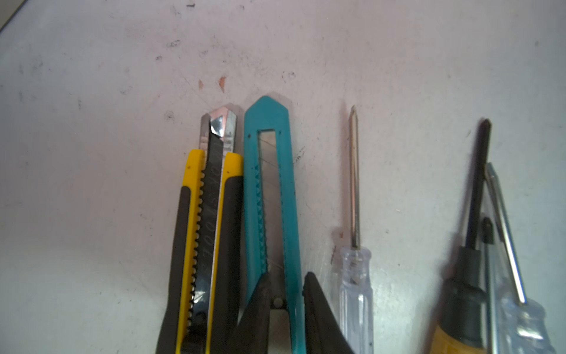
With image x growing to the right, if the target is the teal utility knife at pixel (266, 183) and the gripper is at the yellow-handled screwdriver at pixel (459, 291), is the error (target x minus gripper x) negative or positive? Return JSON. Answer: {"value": "negative"}
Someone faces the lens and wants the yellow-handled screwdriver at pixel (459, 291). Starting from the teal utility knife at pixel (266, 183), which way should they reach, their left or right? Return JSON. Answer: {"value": "left"}
